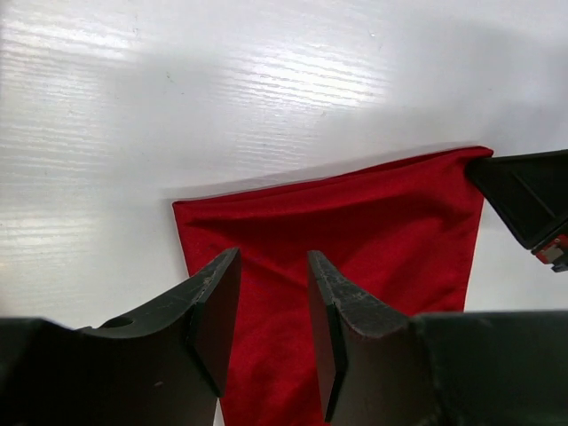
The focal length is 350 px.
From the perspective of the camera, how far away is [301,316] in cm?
25.8

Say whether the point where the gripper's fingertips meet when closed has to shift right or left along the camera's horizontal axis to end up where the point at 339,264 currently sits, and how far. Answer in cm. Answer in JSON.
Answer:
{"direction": "right", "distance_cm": 4.5}

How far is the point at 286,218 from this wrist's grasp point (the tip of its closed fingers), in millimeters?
79

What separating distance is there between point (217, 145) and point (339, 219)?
98mm

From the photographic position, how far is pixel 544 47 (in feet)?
0.846

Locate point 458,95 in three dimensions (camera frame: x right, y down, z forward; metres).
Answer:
(0.122, -0.087, 0.244)

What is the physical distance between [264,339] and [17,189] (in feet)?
0.578

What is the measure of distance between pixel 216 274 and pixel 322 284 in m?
0.035

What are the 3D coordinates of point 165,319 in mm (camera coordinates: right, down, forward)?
(-27, 22, 77)

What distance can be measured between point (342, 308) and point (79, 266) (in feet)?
0.556

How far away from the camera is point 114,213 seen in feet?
0.624

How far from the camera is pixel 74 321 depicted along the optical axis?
0.201m

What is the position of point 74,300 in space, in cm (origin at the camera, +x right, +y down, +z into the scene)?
(-12.2, 4.7, 19.7)

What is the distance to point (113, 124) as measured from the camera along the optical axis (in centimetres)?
17.6

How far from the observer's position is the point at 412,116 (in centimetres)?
23.7

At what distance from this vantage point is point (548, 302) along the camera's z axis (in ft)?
1.242

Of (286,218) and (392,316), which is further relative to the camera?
(286,218)

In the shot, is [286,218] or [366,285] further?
[366,285]

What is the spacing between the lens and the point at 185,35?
174 millimetres

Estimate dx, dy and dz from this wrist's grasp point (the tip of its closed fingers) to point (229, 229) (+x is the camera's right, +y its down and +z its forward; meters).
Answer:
(-0.029, -0.009, 0.065)

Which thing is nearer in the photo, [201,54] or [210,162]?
[201,54]

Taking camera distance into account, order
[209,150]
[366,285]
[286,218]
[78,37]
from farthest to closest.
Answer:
[366,285]
[286,218]
[209,150]
[78,37]

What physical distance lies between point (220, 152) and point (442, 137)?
16.1 cm

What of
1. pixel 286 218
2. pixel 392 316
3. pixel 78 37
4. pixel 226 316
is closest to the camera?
pixel 392 316

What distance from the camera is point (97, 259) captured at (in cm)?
19.5

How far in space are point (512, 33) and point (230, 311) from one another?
271mm

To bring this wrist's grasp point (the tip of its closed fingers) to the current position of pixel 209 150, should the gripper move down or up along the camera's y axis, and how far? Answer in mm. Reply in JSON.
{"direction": "up", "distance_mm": 54}
